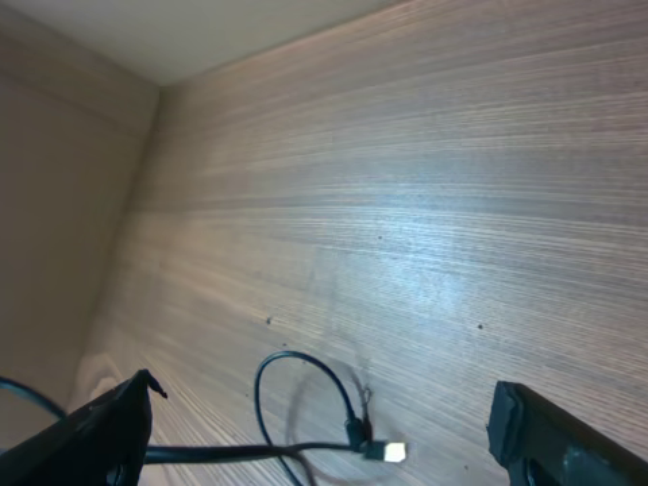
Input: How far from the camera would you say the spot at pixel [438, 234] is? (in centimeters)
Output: Its depth is about 37.4 centimeters.
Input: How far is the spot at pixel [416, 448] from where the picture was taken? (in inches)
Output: 13.4 inches.
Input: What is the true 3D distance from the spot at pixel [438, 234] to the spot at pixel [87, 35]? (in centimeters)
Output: Straight line: 78.1 centimeters.
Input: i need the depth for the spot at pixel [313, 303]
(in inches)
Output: The spot at pixel [313, 303] sits about 18.1 inches away.
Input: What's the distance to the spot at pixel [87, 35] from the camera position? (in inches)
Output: The camera is 31.6 inches from the spot at pixel [87, 35].
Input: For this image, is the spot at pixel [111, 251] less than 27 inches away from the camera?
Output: no
